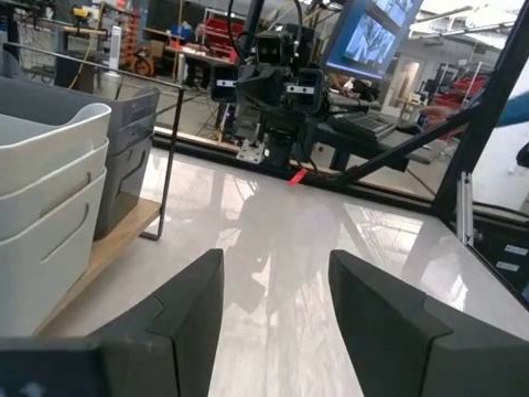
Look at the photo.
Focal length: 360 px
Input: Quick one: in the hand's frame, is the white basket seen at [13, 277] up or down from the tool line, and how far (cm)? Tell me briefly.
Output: The gripper should go 5.7 cm down.
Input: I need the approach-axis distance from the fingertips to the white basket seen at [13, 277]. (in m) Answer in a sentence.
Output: Only counting the approach direction, the white basket seen at [13, 277] is forward of the fingertip plane by 0.083 m.
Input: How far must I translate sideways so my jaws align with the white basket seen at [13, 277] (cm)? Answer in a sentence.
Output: In the left-right direction, the white basket seen at [13, 277] is displaced from the claw by 14.6 cm to the left.
